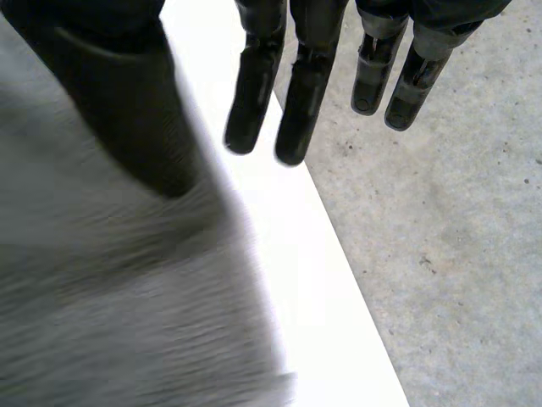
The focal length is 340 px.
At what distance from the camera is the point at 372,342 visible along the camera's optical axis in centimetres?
46.5

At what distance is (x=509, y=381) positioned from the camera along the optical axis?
1.424 feet

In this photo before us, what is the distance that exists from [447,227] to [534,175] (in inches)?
4.77

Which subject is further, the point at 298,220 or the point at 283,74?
the point at 283,74

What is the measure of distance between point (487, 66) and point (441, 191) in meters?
0.18

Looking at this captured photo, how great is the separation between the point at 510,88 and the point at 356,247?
29.6cm

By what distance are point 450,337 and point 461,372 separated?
49 millimetres

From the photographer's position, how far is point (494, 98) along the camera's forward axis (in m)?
0.44

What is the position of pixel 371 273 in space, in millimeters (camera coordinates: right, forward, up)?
(158, 509, -111)

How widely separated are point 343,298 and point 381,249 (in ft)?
0.37

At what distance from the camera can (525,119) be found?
1.399ft

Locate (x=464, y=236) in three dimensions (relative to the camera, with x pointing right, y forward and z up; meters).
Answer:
(0.270, 0.456, -0.050)

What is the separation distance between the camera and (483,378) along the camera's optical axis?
0.45m

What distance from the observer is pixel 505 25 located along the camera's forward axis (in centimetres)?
43.6

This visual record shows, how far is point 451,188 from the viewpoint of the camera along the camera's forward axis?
462 millimetres

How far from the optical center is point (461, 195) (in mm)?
457

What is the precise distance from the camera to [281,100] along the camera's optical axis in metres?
0.57

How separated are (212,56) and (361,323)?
397 mm

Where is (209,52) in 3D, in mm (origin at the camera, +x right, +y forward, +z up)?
(-70, 398, 177)
